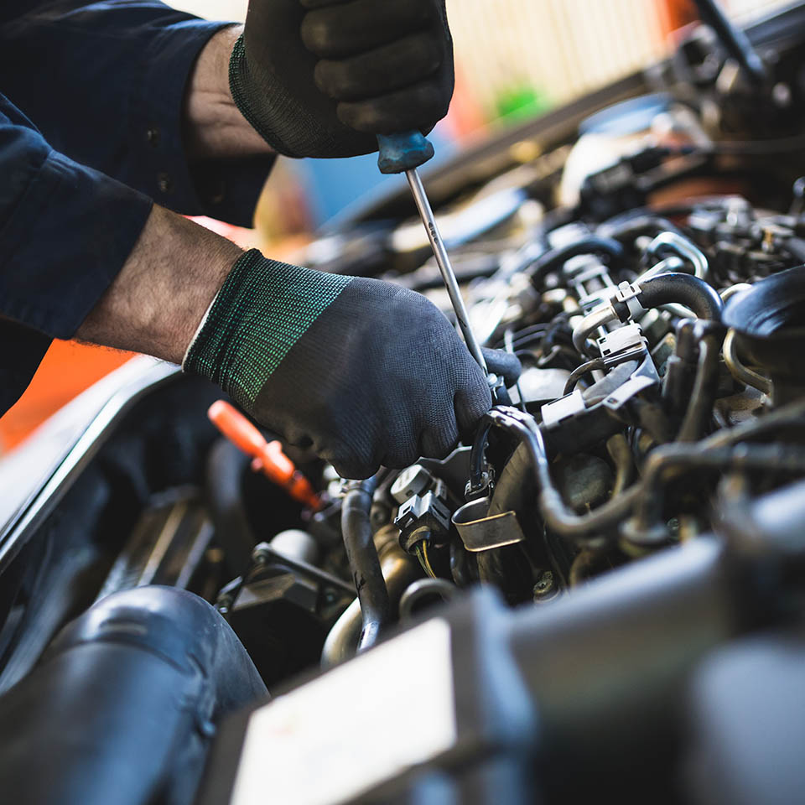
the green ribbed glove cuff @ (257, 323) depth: 649 mm.
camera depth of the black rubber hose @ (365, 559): 636 mm.
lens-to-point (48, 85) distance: 892 mm.
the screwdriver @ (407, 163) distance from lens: 651 mm.
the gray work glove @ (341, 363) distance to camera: 625 mm.
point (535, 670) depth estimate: 454 mm.
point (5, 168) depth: 648 mm.
